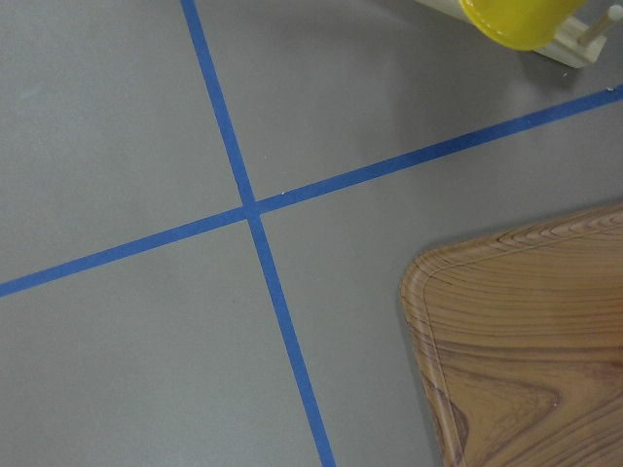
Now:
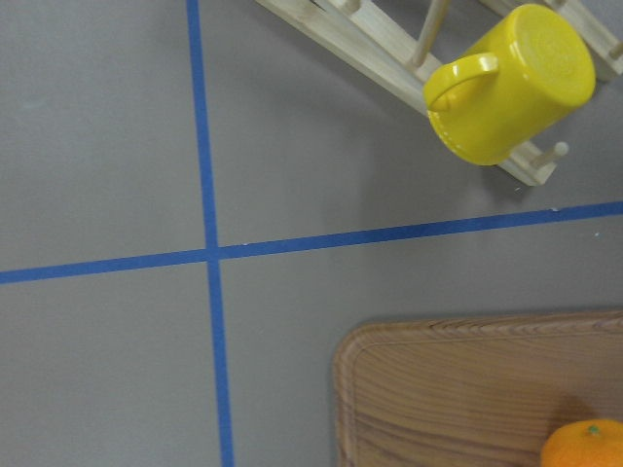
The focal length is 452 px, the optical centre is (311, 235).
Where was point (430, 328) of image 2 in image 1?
[498, 241]
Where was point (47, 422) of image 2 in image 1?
[122, 411]
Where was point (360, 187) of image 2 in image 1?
[394, 107]
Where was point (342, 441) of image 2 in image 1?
[425, 373]
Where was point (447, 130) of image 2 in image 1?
[488, 15]
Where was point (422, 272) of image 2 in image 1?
[477, 185]
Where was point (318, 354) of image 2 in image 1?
[383, 291]
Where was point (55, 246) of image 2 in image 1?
[89, 234]
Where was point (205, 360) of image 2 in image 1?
[268, 319]
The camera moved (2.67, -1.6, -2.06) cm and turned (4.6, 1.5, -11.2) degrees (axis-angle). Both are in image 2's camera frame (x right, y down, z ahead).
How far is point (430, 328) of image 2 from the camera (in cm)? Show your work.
Same point in image 1: (498, 241)
Lens distortion: small
Without the rotation = (498, 241) rotated by (-4.6, -1.5, 11.2) degrees = (477, 312)
Disparity in x = 477 - 430 = 47 px
Pixels from centre = 477 - 311 = 166 px
Depth = (focal length × move right - pixels from centre × move ahead) / disparity = (452 × 2.67 - 166 × (-2.06)) / 47 = (1206.84 - (-341.96)) / 47 = 1548.8 / 47 = 33.0 cm
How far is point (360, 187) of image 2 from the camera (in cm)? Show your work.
Same point in image 1: (394, 107)
Lens distortion: small
Without the rotation = (394, 107) rotated by (-4.6, -1.5, 11.2) degrees = (400, 163)
Disparity in x = 400 - 360 = 40 px
Pixels from centre = 400 - 311 = 89 px
Depth = (focal length × move right - pixels from centre × move ahead) / disparity = (452 × 2.67 - 89 × (-2.06)) / 40 = (1206.84 - (-183.34)) / 40 = 1390.18 / 40 = 34.8 cm
